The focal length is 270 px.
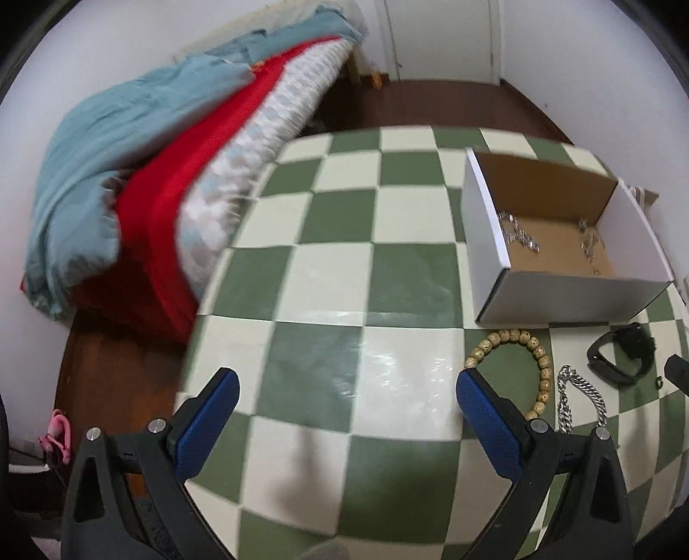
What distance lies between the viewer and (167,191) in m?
0.295

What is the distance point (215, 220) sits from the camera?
310 millimetres

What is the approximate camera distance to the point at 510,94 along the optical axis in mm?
1341

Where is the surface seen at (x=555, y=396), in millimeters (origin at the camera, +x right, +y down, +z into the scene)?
(154, 77, 138)

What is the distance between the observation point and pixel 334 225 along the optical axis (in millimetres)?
257

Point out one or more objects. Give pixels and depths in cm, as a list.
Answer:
- open box [560, 296]: 12.9 cm
- checkered table [327, 267]: 23.3 cm

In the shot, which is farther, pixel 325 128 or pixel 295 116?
pixel 325 128

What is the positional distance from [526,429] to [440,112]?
66.14 inches

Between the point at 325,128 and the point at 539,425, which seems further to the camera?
the point at 325,128

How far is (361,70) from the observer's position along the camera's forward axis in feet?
5.148

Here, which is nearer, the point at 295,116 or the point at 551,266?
the point at 551,266

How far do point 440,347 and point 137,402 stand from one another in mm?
1050

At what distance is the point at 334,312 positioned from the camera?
0.209 metres

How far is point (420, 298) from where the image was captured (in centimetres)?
20.1

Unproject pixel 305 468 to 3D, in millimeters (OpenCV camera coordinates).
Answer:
(-29, 123, 153)

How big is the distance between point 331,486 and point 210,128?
0.600 meters

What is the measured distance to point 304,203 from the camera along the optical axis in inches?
11.16

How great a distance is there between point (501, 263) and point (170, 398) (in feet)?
3.092
